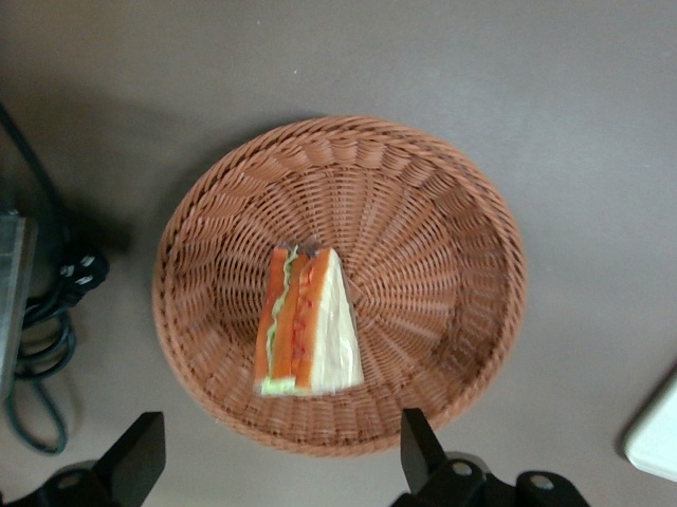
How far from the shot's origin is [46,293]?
0.339 metres

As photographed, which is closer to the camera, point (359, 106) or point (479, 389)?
point (359, 106)

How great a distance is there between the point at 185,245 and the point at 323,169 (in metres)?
0.119

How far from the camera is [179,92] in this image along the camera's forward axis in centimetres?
30.6

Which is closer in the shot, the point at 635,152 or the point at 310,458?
the point at 635,152

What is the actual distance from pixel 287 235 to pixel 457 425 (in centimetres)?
27.7

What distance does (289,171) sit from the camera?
1.030 feet

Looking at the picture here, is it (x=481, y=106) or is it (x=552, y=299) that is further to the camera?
(x=552, y=299)

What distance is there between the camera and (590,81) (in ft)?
1.078

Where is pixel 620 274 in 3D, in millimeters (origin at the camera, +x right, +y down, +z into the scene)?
(267, 15, 390)

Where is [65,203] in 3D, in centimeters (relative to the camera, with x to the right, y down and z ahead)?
(-22.0, -4.4, 32.5)

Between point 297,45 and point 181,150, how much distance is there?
0.391 ft

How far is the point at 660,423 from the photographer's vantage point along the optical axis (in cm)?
44.9

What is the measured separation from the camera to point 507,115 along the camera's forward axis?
1.089ft

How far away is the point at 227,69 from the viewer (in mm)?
303

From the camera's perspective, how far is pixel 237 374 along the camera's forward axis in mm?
363

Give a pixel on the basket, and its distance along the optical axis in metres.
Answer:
(434,211), 0.343 metres

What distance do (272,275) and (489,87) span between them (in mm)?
226
